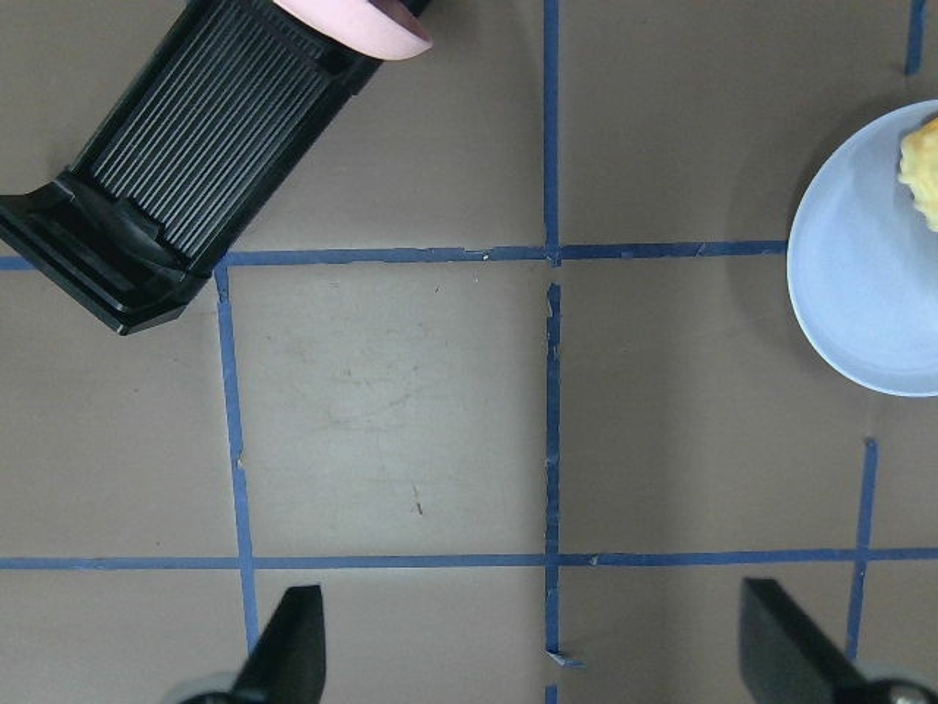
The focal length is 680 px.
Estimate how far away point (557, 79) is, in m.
0.46
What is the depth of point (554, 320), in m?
0.50
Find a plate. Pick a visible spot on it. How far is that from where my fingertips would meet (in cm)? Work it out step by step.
Where the fingertips would meet: at (525, 598), depth ≈ 16.0 cm
Plate: at (861, 248), depth ≈ 48.0 cm
Ahead = object depth − fingertip depth = 48.0 − 16.0 = 32.0 cm
Right of the fingertips ≈ 26.2 cm
Down from the fingertips ≈ -13.3 cm
Distance = √(ahead² + right² + down²) = √(32.0² + 26.2² + (-13.3)²) = 43.4 cm
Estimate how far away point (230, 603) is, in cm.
54.6
